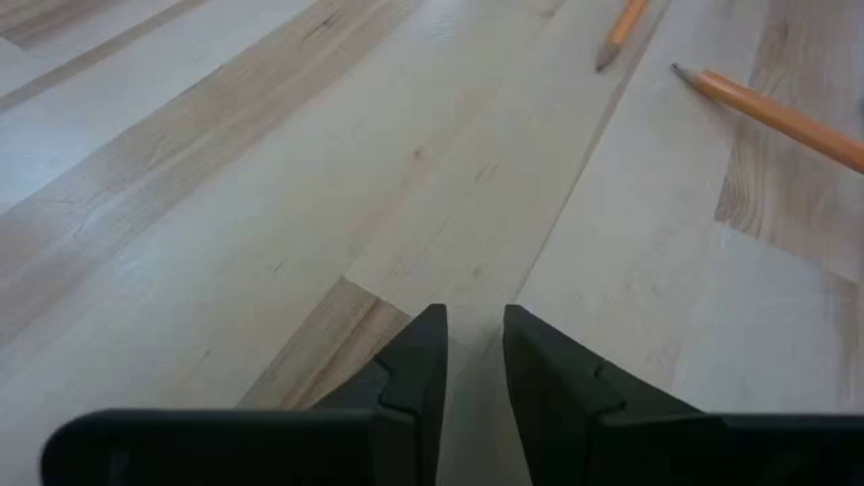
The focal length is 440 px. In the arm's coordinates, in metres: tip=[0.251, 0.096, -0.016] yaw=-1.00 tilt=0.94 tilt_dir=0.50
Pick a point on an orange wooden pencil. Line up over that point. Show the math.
Orange wooden pencil: pixel (817, 135)
Where the gripper would land: (472, 325)
Offset right in the picture ≈ 0.117 m
Offset up in the picture ≈ 0.065 m
Picture right, in the arm's axes = (cos(yaw), sin(yaw)) = (cos(-1.00), sin(-1.00)) = (0.540, -0.841)
Picture up, in the arm's axes = (-sin(yaw), cos(yaw)) = (0.841, 0.540)
Move = offset right × picture right + offset up × picture up = 0.117 × (0.540, -0.841) + 0.065 × (0.841, 0.540) = (0.118, -0.063) m
New position = tip + move = (0.251, 0.096) + (0.118, -0.063) = (0.369, 0.033) m
Distance to move = √(0.118² + (-0.063)²) = 0.134 m
Lined up before the move (within 0.02 m)? 0.134 ≥ 0.02, so no
